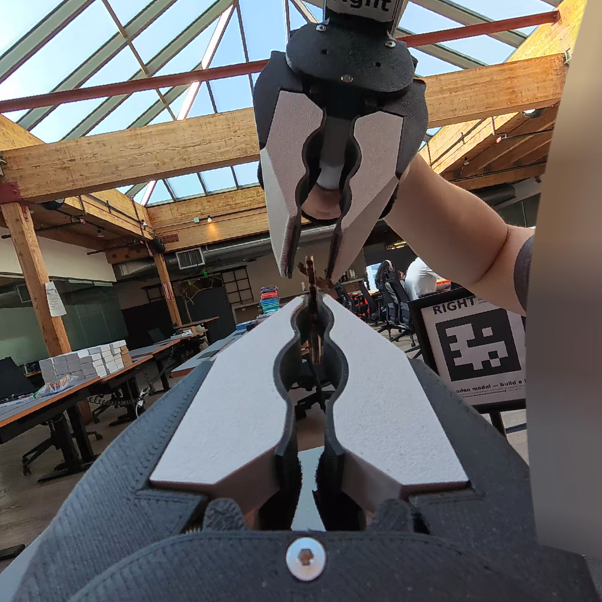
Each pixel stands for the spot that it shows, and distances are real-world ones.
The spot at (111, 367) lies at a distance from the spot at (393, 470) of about 3.684 m.
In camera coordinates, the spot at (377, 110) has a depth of 0.190 m.
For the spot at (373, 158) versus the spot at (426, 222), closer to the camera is the spot at (373, 158).
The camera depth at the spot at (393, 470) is 0.063 m.
